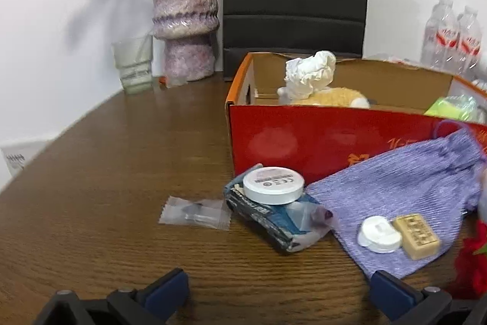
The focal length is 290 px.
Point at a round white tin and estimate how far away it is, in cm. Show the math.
Position in the image: (273, 185)
Edge pixels: (243, 185), (303, 185)
Apparent size = 303 − 243 = 60 px
True size ≈ 3.9 cm
Distance from the camera = focal length × true size / apparent size = 290 × 3.9 / 60 = 18.9 cm
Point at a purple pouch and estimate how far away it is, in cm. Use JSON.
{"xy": [405, 191], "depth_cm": 20.6}
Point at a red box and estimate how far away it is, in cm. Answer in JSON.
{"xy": [320, 137], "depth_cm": 20.1}
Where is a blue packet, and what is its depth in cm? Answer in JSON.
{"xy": [270, 214], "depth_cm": 17.3}
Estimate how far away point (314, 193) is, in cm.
21.2
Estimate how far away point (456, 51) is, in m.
0.48
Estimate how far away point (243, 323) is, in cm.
13.9
